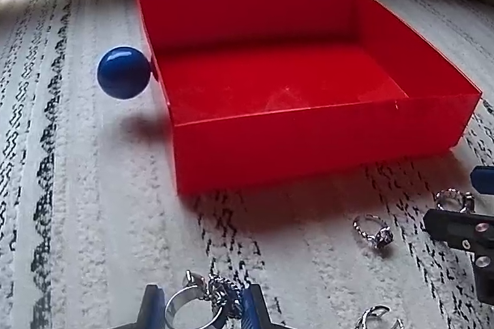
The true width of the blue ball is 3cm.
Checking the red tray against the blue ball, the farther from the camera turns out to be the red tray.
